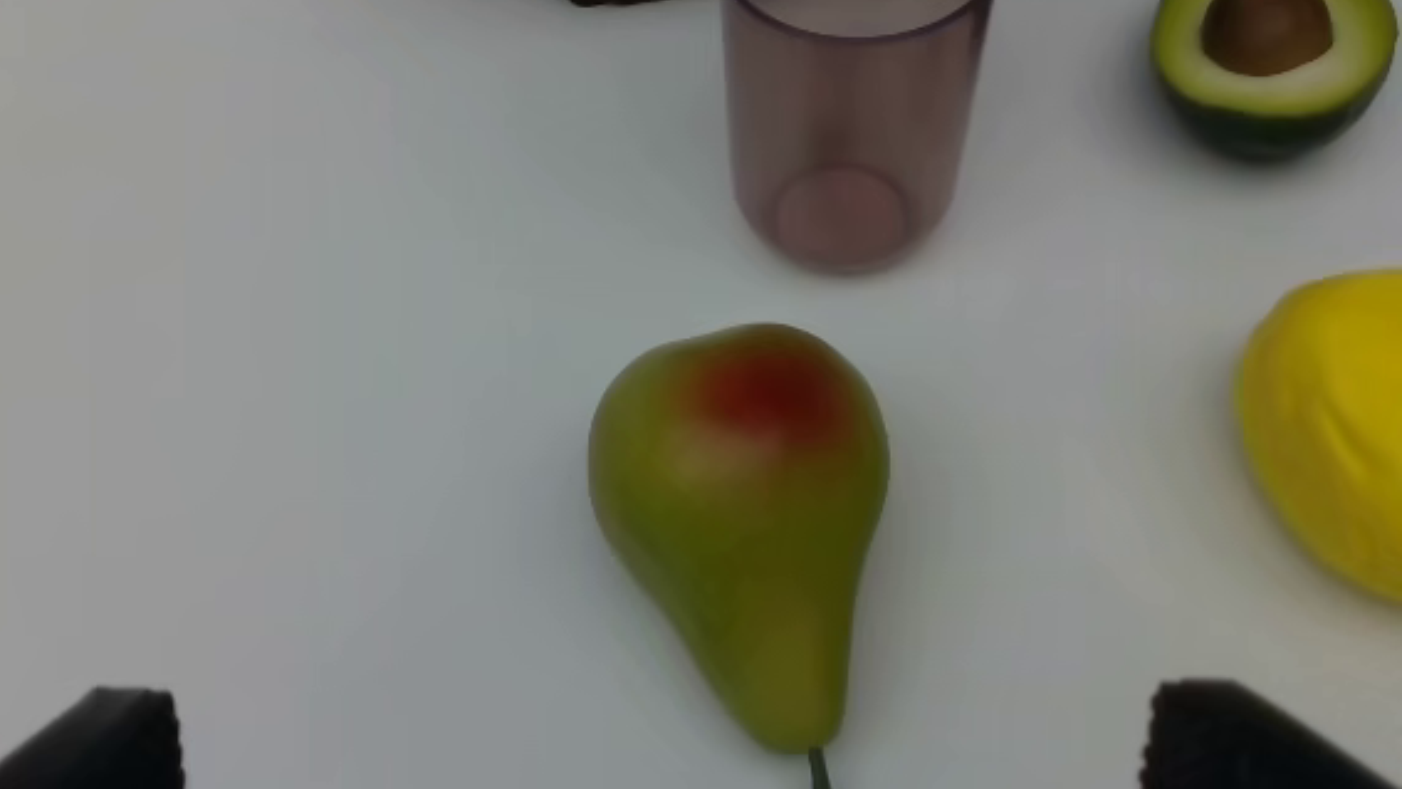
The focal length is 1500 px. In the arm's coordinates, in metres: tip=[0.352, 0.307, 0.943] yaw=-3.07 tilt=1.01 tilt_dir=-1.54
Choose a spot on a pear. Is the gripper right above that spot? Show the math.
Pear: pixel (747, 520)
Spot straight below the gripper: below the picture
Error right in the picture ≈ 0.036 m
Error up in the picture ≈ 0.115 m
Picture right, in the arm's axes = (cos(yaw), sin(yaw)) = (cos(-3.07), sin(-3.07)) = (-0.997, -0.072)
Picture up, in the arm's axes = (-sin(yaw), cos(yaw)) = (0.072, -0.997)
Move = error right × picture right + error up × picture up = 0.036 × (-0.997, -0.072) + 0.115 × (0.072, -0.997) = (-0.028, -0.117) m
Goal = tip + move = (0.352, 0.307) + (-0.028, -0.117) = (0.324, 0.190) m
Distance to move = √((-0.028)² + (-0.117)²) = 0.120 m
Lined up (within 0.02 m)? 0.120 ≥ 0.02, so no
